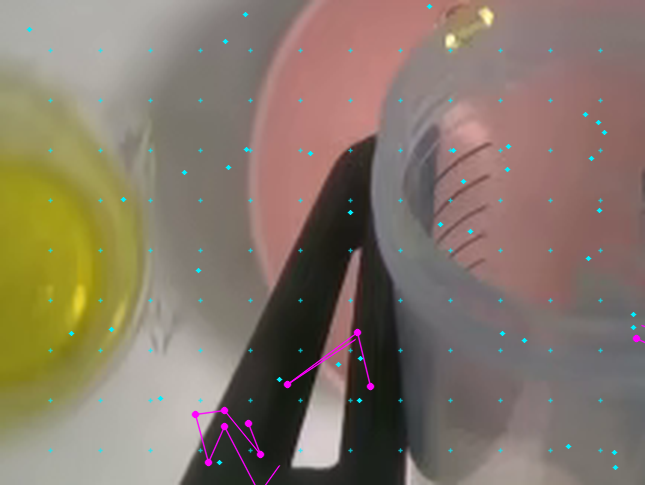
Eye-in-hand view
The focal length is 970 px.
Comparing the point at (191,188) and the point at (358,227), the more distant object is the point at (191,188).
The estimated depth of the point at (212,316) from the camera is 32 cm.
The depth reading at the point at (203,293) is 32 cm.
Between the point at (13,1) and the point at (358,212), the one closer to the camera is the point at (358,212).
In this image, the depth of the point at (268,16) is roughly 33 cm.
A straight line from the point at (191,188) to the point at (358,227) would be 21 cm long.
